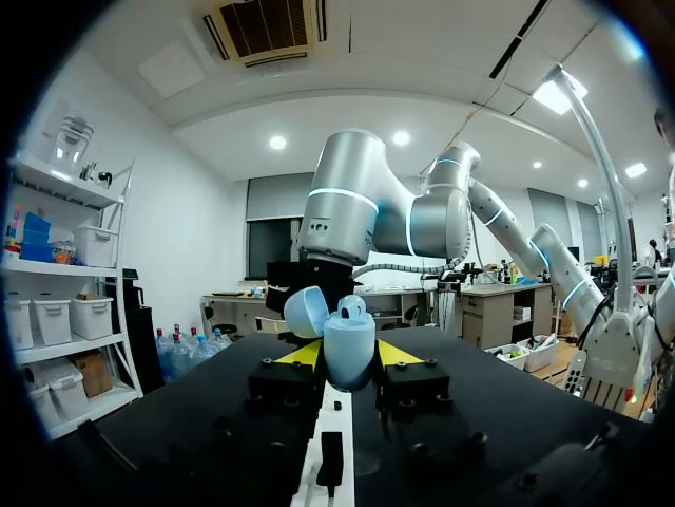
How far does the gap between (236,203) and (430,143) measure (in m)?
2.894

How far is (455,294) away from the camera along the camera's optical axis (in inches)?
80.35

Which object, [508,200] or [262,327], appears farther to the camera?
[508,200]

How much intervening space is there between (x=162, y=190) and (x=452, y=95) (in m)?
2.961

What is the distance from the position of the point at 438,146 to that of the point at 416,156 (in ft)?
1.207

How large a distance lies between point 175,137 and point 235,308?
241.1cm

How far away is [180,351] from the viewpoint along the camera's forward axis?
126.5 cm

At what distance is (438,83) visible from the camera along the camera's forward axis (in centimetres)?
135.4

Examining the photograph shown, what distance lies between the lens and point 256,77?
1.225 meters

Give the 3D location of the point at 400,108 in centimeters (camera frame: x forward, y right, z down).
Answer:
(168.2, 48.3, -138.7)

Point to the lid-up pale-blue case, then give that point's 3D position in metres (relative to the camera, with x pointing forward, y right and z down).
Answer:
(348, 340), at (0.109, 0.000, 0.042)

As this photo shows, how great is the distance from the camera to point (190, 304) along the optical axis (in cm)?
203.9

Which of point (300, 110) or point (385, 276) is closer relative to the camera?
point (300, 110)

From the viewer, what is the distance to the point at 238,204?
10.167ft

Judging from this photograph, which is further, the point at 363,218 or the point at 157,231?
the point at 157,231

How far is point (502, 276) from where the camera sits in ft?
7.403

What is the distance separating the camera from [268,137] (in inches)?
81.81

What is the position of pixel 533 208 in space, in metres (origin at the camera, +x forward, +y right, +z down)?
(2.955, 3.399, -0.907)
